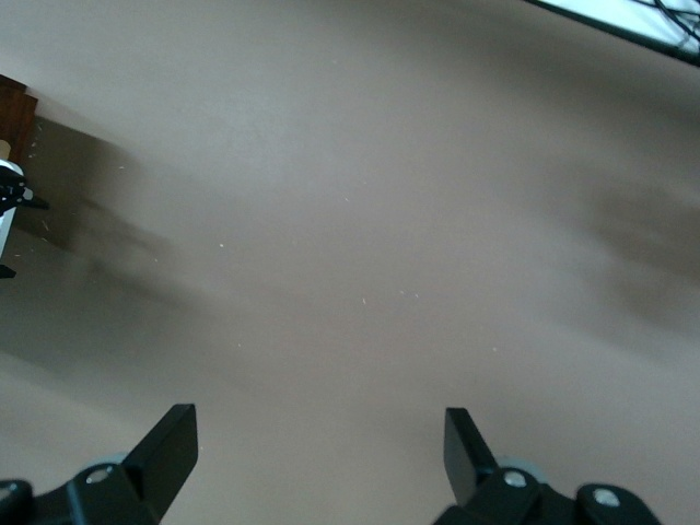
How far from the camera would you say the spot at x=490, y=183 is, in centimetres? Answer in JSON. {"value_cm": 56.4}
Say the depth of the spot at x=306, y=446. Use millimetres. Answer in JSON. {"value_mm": 617}
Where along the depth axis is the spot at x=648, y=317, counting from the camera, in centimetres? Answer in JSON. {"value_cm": 55.9}
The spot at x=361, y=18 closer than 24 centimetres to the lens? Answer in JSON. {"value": false}
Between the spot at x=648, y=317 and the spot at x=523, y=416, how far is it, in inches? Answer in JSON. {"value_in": 8.3}
